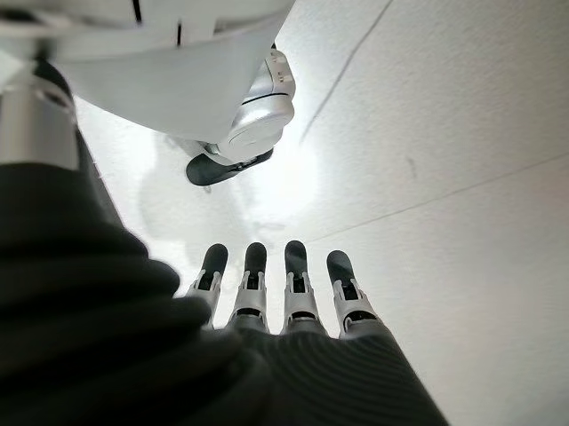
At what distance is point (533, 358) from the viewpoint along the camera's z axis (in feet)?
1.97

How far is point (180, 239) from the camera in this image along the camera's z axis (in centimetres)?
50.5

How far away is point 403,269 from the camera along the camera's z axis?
1.814 feet

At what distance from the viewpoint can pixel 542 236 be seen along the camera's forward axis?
551 millimetres

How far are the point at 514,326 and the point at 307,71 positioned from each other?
725 mm

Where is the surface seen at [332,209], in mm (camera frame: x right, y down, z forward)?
(144, -13, 524)

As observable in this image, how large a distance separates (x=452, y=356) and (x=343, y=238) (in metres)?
0.39

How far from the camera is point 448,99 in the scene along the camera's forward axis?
1.618 ft

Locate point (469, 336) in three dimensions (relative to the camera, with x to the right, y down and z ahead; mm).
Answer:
(474, 276, 586)

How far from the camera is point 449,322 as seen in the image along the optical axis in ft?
1.90

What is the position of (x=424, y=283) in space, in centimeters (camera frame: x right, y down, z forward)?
(35.1, 14.7, 56.0)

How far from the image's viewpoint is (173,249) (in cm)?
50.9

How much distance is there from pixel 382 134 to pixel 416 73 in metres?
0.12

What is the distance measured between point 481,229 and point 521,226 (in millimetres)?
92

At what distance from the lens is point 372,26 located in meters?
0.46

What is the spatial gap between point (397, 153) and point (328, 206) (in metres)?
0.17

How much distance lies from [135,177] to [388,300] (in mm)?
567

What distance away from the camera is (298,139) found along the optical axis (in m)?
0.49
